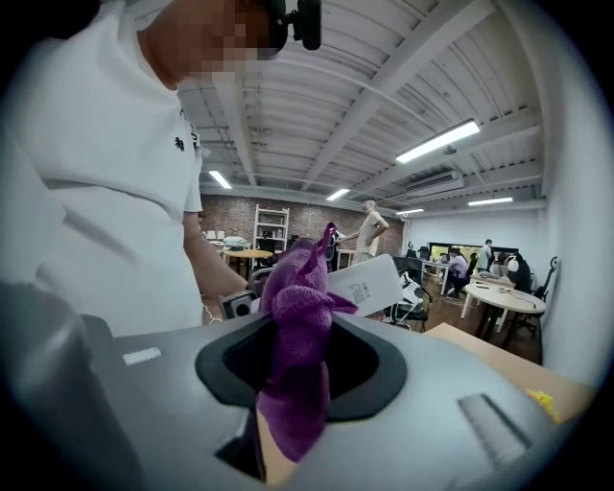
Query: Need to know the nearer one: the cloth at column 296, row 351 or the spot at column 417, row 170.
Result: the cloth at column 296, row 351
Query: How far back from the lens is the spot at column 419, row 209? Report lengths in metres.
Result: 3.96 m
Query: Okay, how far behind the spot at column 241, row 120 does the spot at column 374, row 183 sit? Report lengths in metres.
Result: 1.92 m
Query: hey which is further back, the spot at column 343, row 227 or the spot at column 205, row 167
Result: the spot at column 343, row 227
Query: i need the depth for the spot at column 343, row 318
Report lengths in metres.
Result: 0.09 m
